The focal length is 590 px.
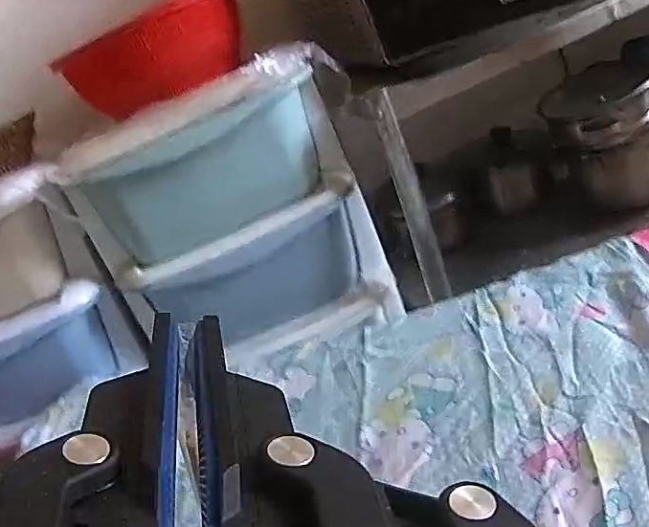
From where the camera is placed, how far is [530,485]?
0.402 meters

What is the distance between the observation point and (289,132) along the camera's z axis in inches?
27.57

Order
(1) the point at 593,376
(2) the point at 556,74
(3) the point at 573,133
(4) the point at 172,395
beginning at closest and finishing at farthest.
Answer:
1. (4) the point at 172,395
2. (1) the point at 593,376
3. (3) the point at 573,133
4. (2) the point at 556,74

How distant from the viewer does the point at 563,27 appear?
2.253ft

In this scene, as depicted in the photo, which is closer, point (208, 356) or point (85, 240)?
point (208, 356)

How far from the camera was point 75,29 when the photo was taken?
88.0 centimetres

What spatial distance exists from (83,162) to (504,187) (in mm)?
719

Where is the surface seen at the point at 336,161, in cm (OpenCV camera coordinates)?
(1.7, -13.3, 76.5)

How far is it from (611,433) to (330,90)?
524mm

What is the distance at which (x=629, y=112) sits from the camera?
0.802 metres

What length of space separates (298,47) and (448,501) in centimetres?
66.1

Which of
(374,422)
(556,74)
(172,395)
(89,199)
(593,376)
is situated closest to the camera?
(172,395)

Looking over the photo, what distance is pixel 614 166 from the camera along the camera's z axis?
0.854m

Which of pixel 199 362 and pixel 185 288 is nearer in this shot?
pixel 199 362

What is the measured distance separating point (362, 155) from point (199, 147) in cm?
45.0

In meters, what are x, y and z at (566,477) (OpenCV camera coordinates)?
(0.187, 0.160, 0.394)

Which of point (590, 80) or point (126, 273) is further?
point (590, 80)

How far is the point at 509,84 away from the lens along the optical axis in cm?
111.8

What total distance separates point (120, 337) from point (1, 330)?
0.174 m

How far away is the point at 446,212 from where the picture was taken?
1.009 metres

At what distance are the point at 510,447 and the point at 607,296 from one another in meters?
0.198

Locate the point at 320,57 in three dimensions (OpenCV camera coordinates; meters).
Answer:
(0.001, -0.247, 0.684)

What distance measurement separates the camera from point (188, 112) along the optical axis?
0.634 m
